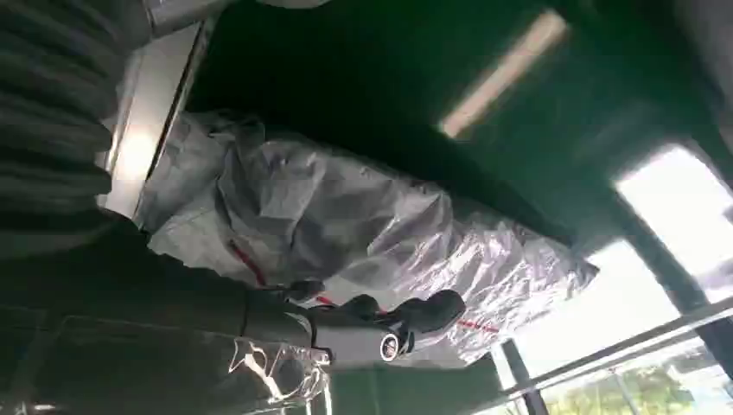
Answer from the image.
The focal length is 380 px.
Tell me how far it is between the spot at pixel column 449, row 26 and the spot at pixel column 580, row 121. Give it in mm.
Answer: ~169 millimeters
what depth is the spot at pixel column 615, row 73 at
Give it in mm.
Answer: ~325 millimeters
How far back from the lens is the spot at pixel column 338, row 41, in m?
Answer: ~0.281 meters
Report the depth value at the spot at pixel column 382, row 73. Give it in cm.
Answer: ~30.1 centimeters
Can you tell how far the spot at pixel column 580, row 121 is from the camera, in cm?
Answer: ~35.6 centimeters
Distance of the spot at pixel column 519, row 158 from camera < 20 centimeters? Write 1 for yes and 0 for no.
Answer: 0
